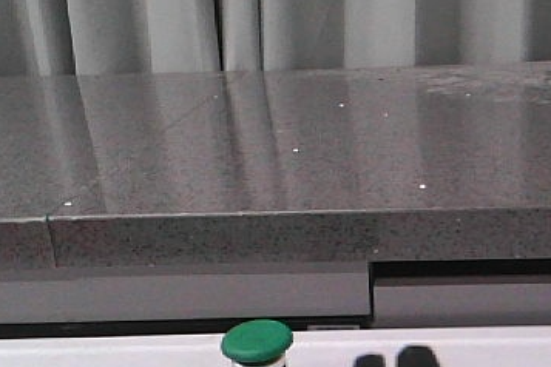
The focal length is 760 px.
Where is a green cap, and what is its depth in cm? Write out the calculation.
Position in the image: (258, 341)
Edges: (223, 341), (292, 341)
Size in the image = 292 - 223 = 69 px
True size ≈ 3.8 cm
Distance from the camera = focal length · true size / size in the image = 760 · 3.8 / 69 = 41.9 cm
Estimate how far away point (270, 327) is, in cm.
42.5
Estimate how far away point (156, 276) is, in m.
0.56
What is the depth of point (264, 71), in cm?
113.6
